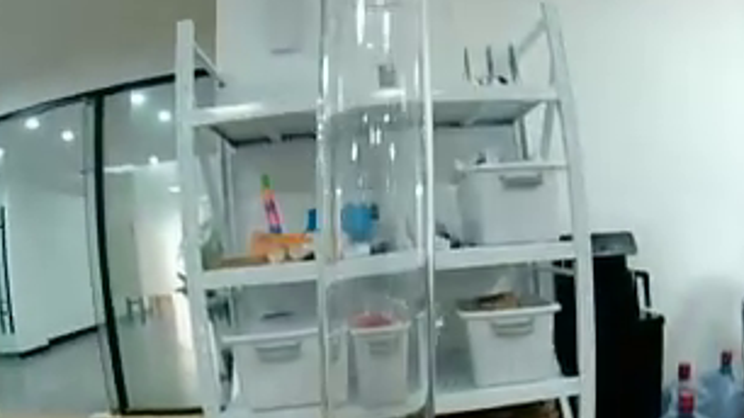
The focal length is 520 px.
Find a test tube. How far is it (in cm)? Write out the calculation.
Location: (373, 74)
Opposite edges: (324, 376), (431, 376)
Apparent span = 431 - 324 = 107 px
Actual span ~ 2.0 cm
Distance from the camera = focal length * actual span / apparent span = 520 * 2.0 / 107 = 9.7 cm
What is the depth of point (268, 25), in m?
1.796
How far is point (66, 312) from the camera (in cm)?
347.6
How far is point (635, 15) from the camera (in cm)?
180.3
